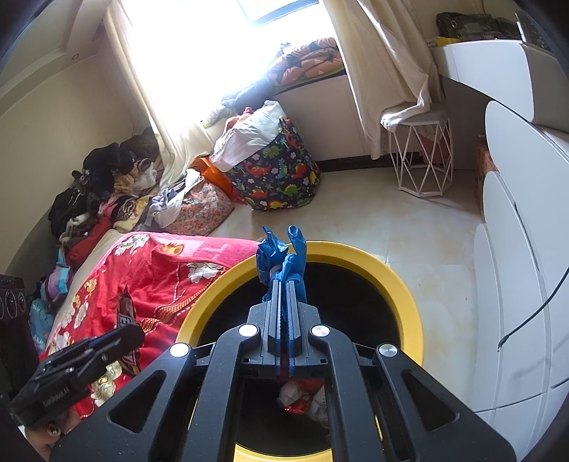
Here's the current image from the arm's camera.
| farther from viewpoint the crumpled blue glove at <280, 254> vs the spot at pixel <353, 211> | The spot at pixel <353, 211>. |
| farther from viewpoint the spot at pixel <345, 187> vs the spot at pixel <277, 409> | The spot at pixel <345, 187>. |
| farther from viewpoint the spot at pixel <292, 149> vs the spot at pixel <167, 82> | The spot at pixel <167, 82>. |
| farther from viewpoint the spot at pixel <391, 385> vs the spot at pixel <389, 169> | The spot at pixel <389, 169>. |
